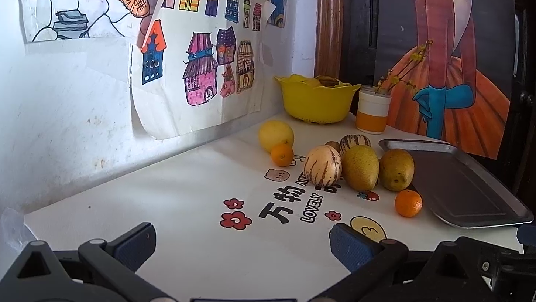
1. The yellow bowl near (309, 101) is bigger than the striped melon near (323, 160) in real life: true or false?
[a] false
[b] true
b
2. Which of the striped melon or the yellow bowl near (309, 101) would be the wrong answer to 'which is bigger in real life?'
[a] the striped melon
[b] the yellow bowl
a
